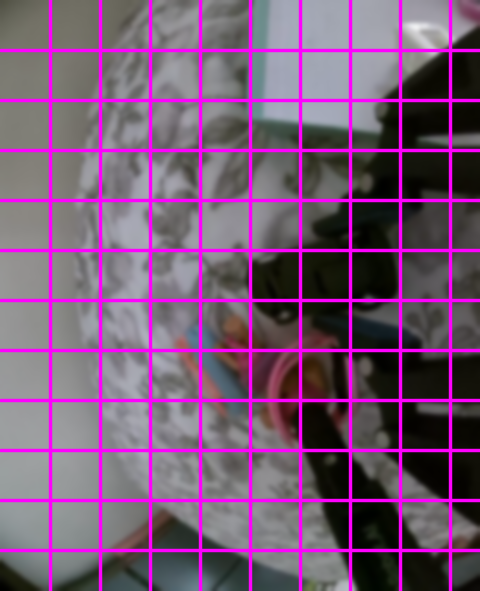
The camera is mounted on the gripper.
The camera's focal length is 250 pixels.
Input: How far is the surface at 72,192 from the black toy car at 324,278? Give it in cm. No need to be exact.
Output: 35cm
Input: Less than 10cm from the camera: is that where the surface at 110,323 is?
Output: no
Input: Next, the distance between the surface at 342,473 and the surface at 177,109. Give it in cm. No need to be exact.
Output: 24cm
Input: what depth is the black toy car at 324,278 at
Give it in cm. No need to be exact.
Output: 11cm
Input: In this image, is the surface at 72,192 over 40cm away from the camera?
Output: no
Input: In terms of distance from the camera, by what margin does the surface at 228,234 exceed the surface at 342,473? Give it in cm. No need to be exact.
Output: 8cm
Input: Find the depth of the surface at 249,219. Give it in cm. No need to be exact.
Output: 15cm
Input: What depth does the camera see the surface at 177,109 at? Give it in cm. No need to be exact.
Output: 15cm
